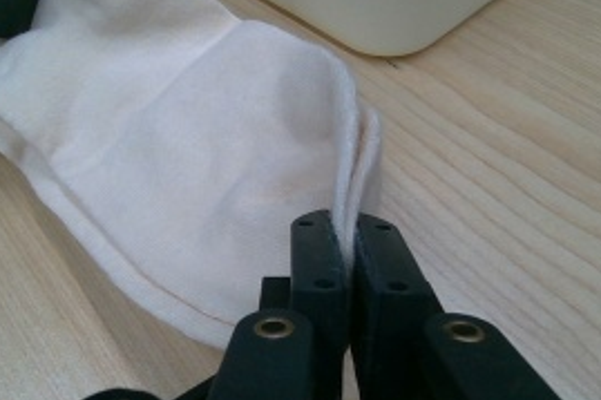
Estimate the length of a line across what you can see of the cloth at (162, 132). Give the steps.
Actual size ~ 9.3 cm
Endpoints: (69, 229), (266, 25)
Size in the image = sqrt((266 - 69)**2 + (229 - 25)**2) = 284 px
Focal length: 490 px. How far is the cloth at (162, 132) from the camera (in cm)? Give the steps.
Distance from the camera = focal length * actual size / size in the image = 490 * 9.3 / 284 = 16.0 cm
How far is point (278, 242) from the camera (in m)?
0.118
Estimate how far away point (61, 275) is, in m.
0.150
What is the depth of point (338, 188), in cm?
10.8
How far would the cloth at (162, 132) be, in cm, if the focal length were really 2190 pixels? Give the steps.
Distance from the camera = focal length * actual size / size in the image = 2190 * 9.3 / 284 = 71.7 cm
